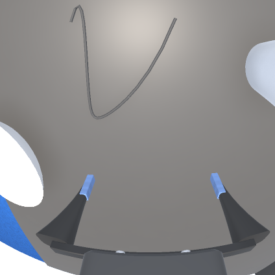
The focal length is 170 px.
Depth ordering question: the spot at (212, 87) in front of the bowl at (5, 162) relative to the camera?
yes

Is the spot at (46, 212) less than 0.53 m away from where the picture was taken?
yes

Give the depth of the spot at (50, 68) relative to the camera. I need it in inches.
I'd say 6.3 in.

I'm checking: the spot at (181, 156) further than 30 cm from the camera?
no

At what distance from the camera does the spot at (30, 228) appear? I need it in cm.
Approximately 34.9 cm.

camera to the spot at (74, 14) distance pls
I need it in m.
Roughly 0.130 m.

